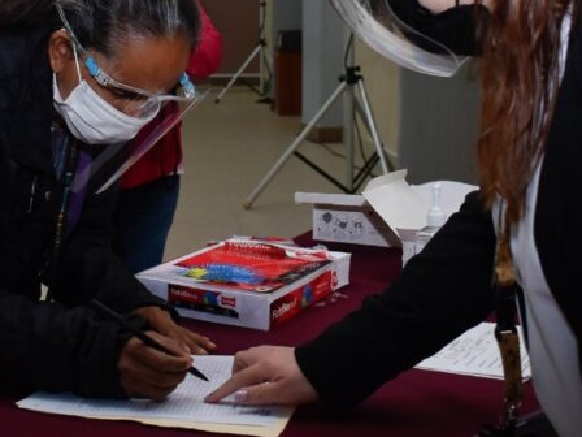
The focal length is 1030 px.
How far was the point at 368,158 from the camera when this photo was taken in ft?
21.4

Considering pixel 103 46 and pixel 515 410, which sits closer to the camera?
pixel 515 410

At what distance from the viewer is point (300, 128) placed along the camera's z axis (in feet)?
28.0

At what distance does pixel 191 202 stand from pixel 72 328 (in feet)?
14.2

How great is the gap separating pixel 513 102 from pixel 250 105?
9671 millimetres

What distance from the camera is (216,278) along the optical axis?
1.52m

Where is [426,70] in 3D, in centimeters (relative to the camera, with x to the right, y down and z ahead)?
(13, -14, 96)

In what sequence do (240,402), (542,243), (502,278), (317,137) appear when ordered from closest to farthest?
(542,243) → (502,278) → (240,402) → (317,137)

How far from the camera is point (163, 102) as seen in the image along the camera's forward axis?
140cm

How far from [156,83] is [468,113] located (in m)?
3.23

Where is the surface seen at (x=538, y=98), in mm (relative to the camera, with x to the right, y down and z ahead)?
(177, -86, 740)

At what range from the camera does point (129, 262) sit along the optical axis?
2.32 m

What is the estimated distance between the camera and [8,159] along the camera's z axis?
1.25 m

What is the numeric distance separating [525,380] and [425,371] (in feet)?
0.39

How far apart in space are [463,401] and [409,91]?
159 inches

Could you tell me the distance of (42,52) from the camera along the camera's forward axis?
52.1 inches

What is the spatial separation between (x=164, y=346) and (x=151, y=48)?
0.39 m

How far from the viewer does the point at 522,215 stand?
765 millimetres

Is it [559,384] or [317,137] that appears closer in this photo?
[559,384]

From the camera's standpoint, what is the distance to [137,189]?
229 cm

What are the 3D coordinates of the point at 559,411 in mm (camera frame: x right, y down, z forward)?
(208, 149, 823)

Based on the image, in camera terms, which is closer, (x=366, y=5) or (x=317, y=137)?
(x=366, y=5)

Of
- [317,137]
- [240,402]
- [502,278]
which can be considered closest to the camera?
[502,278]
